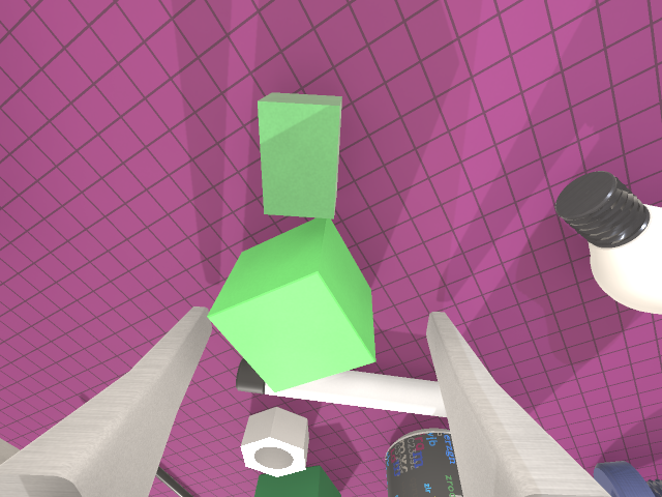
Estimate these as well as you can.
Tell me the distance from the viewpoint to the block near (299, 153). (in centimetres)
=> 9.7 centimetres.
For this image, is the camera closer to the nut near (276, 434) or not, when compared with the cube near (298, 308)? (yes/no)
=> No.
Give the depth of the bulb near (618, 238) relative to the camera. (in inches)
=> 3.9 inches.
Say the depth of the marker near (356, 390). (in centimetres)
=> 15.5 centimetres.
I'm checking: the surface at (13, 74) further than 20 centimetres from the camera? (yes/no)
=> No.
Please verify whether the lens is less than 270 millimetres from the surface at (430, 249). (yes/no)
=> Yes.
